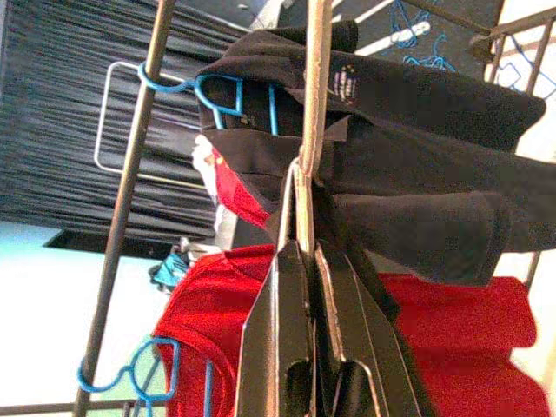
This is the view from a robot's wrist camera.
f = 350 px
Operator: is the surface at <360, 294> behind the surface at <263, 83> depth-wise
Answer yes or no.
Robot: no
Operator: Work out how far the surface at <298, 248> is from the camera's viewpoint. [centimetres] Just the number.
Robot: 9.2
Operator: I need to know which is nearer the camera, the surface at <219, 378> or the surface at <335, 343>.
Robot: surface at <335, 343>
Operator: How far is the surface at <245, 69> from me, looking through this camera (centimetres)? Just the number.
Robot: 43.6
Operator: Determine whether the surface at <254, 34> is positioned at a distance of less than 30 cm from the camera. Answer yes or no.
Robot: no
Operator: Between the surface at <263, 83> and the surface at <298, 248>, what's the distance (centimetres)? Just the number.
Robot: 39.2
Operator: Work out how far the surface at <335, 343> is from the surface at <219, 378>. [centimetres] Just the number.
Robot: 48.6
